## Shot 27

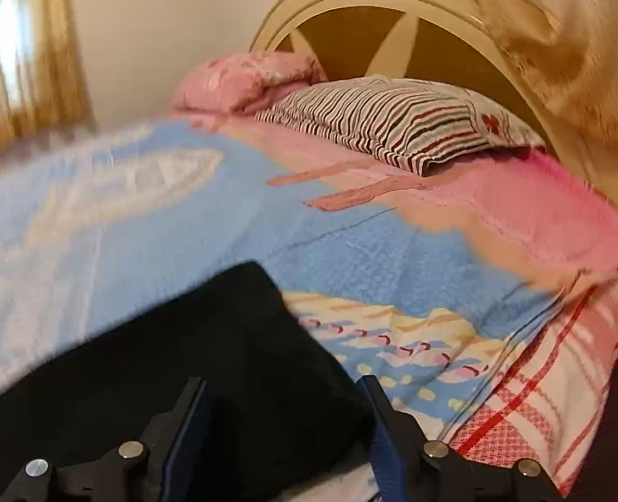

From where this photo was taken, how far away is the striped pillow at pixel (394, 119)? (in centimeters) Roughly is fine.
47 cm.

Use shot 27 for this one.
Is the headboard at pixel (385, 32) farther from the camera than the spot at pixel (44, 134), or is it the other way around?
The spot at pixel (44, 134).

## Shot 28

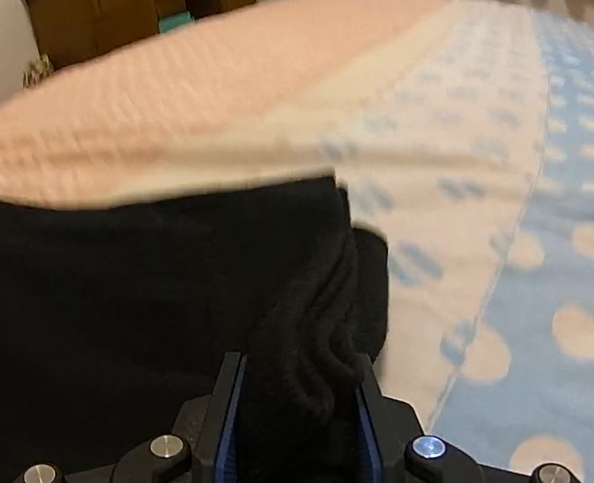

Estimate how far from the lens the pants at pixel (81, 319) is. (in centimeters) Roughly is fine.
14 cm.

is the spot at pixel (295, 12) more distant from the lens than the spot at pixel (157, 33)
No.

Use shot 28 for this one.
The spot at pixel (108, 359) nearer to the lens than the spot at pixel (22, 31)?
Yes.

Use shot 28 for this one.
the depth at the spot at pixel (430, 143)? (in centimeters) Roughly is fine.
29 cm.

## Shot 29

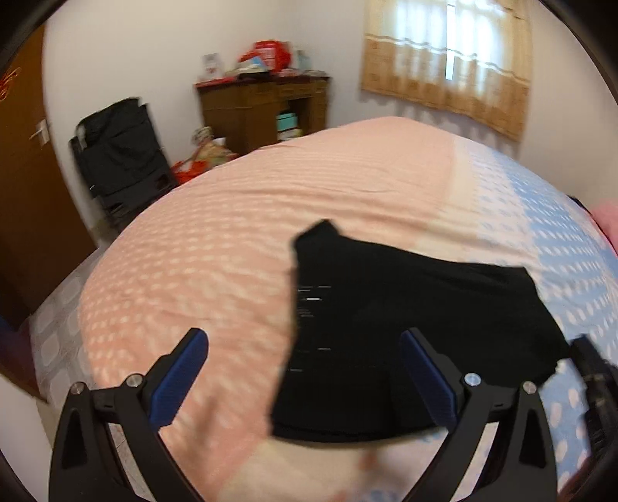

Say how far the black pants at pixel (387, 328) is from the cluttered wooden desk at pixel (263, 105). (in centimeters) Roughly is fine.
179 cm.

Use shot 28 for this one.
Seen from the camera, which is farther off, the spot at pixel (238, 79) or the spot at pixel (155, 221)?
The spot at pixel (238, 79).

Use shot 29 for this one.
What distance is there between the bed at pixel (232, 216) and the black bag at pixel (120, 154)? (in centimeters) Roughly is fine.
147 cm.

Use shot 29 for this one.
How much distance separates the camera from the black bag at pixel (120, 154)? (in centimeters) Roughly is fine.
105 cm.

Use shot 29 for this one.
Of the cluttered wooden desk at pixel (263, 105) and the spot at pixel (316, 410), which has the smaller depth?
The spot at pixel (316, 410).

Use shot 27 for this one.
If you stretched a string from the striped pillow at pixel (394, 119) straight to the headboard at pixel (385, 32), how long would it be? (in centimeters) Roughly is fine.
63 cm.

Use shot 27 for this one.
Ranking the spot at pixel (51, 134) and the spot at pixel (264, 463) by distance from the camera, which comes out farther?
The spot at pixel (51, 134).

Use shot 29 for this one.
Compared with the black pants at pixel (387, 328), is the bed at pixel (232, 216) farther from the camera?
Yes.

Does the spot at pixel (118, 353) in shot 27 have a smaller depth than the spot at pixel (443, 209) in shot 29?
Yes.

